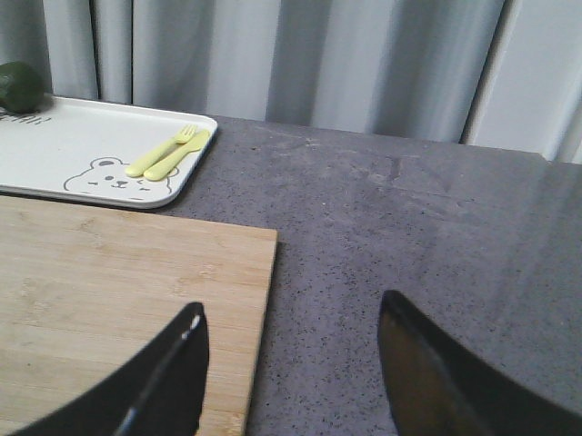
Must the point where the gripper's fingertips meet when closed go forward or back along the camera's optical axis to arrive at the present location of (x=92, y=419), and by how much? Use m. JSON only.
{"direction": "back", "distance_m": 0.051}

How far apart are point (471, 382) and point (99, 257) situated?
35.6 cm

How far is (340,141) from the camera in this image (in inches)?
27.51

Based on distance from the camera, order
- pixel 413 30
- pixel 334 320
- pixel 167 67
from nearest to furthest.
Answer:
pixel 334 320
pixel 413 30
pixel 167 67

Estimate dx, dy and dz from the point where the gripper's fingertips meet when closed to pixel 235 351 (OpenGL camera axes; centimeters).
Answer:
(-3.8, -6.6, -18.8)

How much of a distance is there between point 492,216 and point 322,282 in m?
0.260

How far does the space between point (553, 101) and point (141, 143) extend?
23.99 inches

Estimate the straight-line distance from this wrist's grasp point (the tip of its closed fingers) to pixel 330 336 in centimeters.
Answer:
24.1

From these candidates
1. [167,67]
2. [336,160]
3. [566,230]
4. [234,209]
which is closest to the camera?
[234,209]

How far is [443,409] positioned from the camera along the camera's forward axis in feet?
0.233

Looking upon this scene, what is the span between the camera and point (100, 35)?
27.82 inches

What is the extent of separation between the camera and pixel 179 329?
0.315ft

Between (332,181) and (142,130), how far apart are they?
11.25 inches

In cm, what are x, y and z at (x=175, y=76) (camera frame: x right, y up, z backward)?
(-18.9, 22.0, -75.7)

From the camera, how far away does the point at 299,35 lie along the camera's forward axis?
2.304 ft

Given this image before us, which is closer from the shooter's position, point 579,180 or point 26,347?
point 26,347

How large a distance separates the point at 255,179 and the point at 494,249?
0.932 feet

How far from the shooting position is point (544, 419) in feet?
0.200

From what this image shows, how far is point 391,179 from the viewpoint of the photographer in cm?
60.1

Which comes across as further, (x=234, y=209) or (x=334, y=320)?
(x=234, y=209)

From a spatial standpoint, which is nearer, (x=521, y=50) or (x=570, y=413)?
(x=570, y=413)

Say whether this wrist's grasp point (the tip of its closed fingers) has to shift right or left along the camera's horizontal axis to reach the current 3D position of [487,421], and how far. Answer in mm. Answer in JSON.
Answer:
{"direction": "right", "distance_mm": 24}

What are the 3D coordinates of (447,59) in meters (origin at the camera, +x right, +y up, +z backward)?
(0.247, 0.229, -0.698)

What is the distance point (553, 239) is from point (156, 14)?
0.622m

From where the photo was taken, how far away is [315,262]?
0.424m

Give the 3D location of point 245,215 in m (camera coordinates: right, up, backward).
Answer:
(-0.047, -0.009, -0.486)

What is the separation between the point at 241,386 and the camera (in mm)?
282
